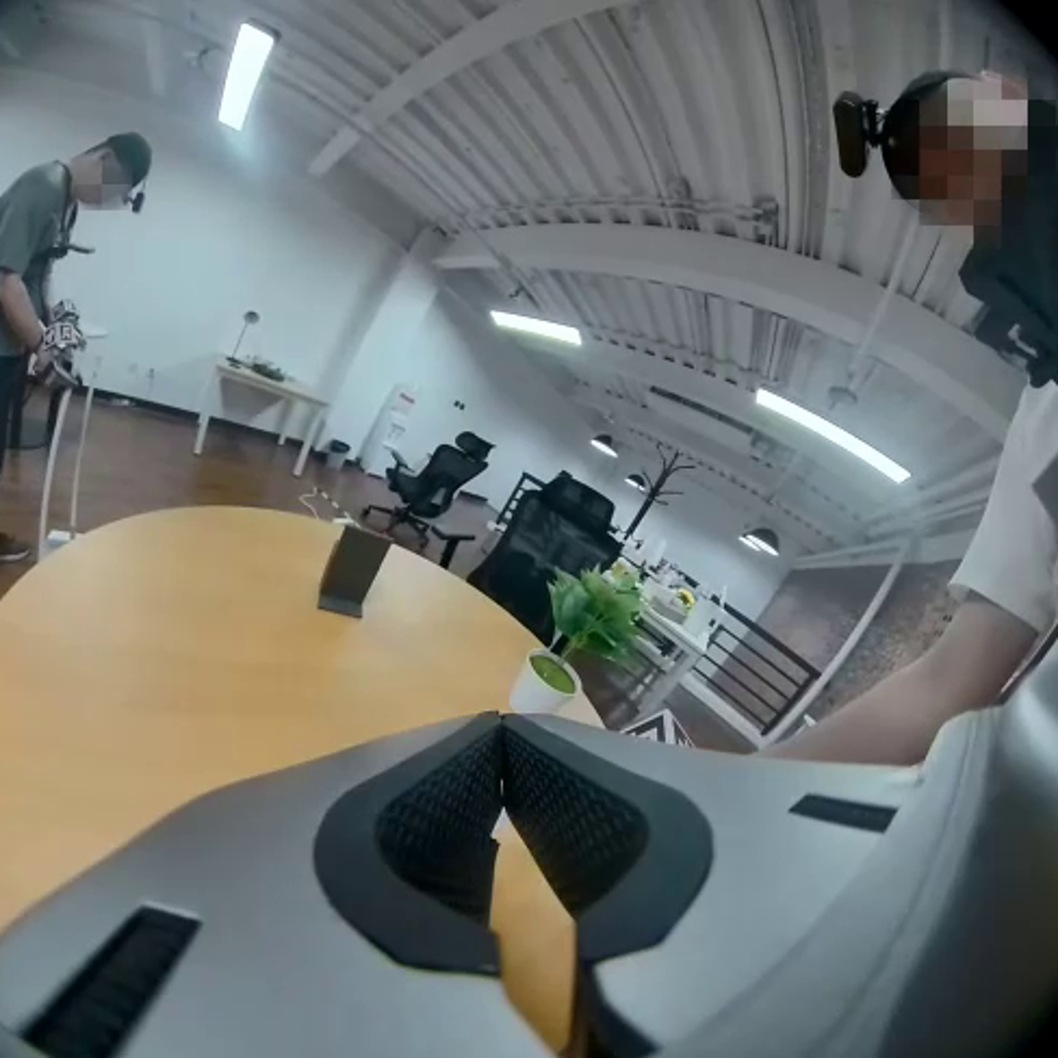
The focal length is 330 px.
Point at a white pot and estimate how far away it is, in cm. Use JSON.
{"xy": [532, 697], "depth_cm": 52.3}
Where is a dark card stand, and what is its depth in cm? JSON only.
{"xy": [358, 553], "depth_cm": 52.5}
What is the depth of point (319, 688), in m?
0.388
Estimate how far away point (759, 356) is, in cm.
224.9
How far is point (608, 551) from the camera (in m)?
1.375
